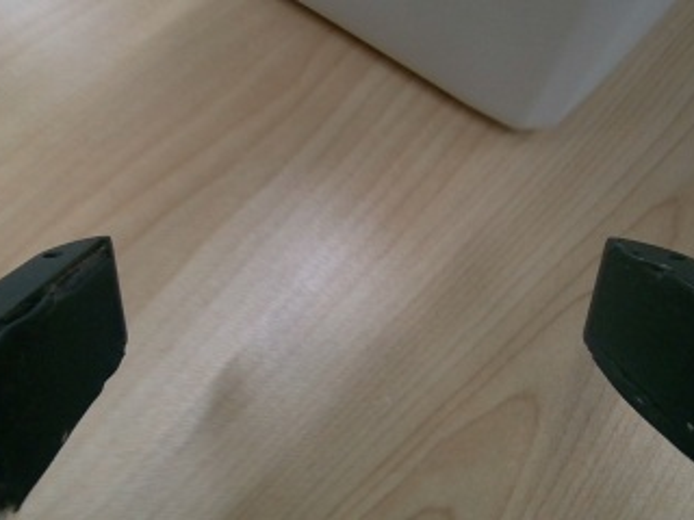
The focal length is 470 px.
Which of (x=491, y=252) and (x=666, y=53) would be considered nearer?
(x=491, y=252)

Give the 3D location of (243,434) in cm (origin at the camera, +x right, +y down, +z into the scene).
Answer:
(-2.7, 4.6, 12.3)

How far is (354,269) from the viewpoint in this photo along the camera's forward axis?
0.467ft

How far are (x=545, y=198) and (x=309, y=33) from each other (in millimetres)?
106

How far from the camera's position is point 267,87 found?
0.554 feet

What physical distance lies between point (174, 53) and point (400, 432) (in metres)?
0.16

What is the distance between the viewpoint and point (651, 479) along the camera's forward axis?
120mm

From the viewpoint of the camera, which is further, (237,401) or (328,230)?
(328,230)

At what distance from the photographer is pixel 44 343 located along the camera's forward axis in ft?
0.20

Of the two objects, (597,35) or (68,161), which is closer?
(597,35)

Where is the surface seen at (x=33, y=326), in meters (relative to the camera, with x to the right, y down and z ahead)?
(-0.042, 0.009, 0.061)

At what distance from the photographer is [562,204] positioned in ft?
0.50

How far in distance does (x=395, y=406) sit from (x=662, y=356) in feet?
0.23

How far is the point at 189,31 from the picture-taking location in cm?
18.0

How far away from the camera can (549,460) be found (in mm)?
123

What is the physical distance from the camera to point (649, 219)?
150 millimetres

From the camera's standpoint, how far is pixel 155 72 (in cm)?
17.2

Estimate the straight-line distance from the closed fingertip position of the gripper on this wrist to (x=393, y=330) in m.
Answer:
0.03

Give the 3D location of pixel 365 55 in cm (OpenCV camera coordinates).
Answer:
(0.7, -7.6, 17.5)

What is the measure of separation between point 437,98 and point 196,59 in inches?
3.58

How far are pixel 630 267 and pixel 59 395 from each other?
3.56 inches

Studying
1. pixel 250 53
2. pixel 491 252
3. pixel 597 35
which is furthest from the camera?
pixel 250 53

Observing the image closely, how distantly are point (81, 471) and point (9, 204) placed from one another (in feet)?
0.30

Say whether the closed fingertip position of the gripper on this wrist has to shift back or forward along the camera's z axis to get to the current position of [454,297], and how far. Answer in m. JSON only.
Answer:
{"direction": "forward", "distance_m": 0.026}

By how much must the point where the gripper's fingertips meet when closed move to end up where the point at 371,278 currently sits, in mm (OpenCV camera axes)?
(2, -1, 29)

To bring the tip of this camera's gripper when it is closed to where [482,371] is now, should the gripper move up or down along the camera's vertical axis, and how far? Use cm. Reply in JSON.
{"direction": "down", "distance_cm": 2.4}

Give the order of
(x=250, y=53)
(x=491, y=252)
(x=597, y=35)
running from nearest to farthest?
(x=597, y=35), (x=491, y=252), (x=250, y=53)
